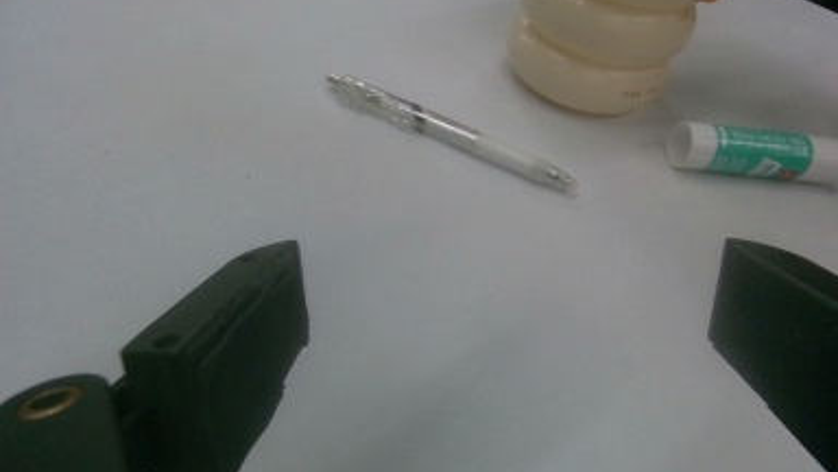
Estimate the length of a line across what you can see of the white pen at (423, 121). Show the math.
Physical span ≈ 14.7 cm
Edges: (328, 82), (574, 184)
Apparent span = √((574 − 328)² + (184 − 82)²) = 266 px
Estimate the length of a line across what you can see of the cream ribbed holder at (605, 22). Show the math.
Physical span ≈ 10.0 cm
Edges: (509, 42), (686, 42)
Apparent span = 686 − 509 = 177 px
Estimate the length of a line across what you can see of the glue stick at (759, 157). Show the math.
Physical span ≈ 2.4 cm
Edges: (758, 175), (763, 129)
Apparent span = √((763 − 758)² + (175 − 129)²) = 46 px
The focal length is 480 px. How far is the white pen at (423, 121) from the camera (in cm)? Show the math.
Distance = focal length × physical span / apparent span = 480 × 14.7 / 266 = 26.5 cm
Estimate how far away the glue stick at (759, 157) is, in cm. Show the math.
Distance = focal length × physical span / apparent span = 480 × 2.4 / 46 = 25.0 cm
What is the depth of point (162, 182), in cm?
19.9
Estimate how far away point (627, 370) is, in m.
0.173
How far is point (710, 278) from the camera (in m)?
0.211
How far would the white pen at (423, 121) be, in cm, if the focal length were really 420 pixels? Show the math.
Distance = focal length × physical span / apparent span = 420 × 14.7 / 266 = 23.2 cm
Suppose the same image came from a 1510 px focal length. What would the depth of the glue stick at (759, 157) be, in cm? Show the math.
Distance = focal length × physical span / apparent span = 1510 × 2.4 / 46 = 78.8 cm
